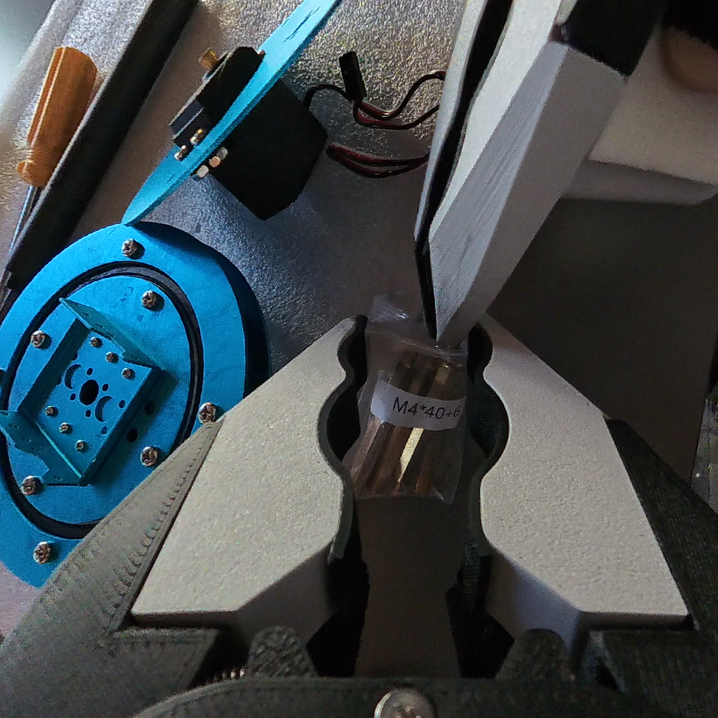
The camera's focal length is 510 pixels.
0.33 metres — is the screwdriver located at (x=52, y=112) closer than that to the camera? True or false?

True.

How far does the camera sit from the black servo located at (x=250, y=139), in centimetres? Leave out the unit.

16.7

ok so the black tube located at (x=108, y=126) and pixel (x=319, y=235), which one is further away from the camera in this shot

black tube located at (x=108, y=126)

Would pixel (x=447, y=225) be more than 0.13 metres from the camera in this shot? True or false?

False.

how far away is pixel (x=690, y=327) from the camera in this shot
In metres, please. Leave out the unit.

0.134

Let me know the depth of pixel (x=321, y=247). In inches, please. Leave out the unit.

7.6

